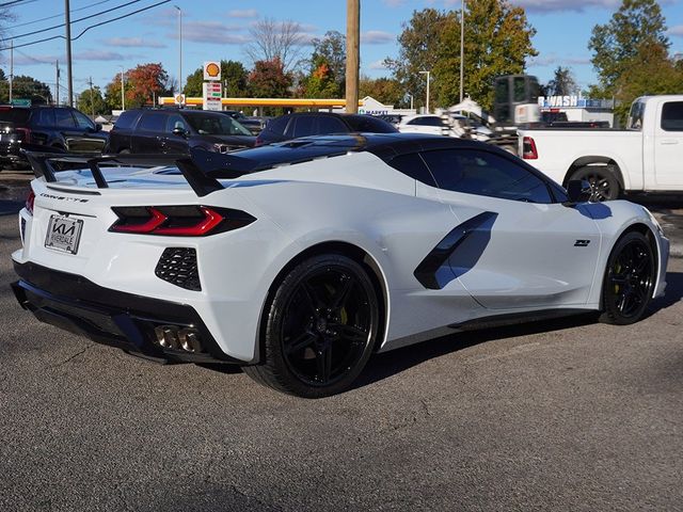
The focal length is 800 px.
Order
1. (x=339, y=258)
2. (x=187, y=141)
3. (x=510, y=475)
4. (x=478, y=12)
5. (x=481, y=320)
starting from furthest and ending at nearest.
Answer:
(x=478, y=12), (x=187, y=141), (x=481, y=320), (x=339, y=258), (x=510, y=475)

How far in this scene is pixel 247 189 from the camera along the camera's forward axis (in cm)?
408

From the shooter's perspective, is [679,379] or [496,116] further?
[496,116]

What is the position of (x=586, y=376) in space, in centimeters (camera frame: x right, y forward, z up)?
(149, 487, -73)

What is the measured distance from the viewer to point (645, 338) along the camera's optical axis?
5781 mm

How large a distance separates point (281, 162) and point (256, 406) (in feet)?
4.74

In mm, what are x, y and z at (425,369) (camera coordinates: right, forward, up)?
(518, 4945, -702)

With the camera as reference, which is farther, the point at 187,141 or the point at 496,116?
the point at 187,141

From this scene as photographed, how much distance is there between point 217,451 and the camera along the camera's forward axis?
366cm

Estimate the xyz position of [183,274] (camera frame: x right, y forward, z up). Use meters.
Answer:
(-0.76, 3.86, -0.09)

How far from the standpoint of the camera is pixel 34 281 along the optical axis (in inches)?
176

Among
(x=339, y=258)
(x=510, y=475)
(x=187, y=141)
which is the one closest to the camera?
(x=510, y=475)

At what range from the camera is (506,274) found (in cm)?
512

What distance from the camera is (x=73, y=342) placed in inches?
208

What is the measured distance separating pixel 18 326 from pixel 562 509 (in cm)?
408

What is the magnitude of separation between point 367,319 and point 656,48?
176 feet

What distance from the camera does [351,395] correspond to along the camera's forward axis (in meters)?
4.44

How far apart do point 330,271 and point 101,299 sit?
3.85 ft

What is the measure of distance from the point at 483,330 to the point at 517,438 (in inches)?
83.1

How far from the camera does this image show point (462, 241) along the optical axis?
4871 mm

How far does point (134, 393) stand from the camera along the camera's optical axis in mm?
4391

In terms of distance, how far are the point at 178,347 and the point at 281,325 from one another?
1.71 feet

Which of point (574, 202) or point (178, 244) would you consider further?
point (574, 202)
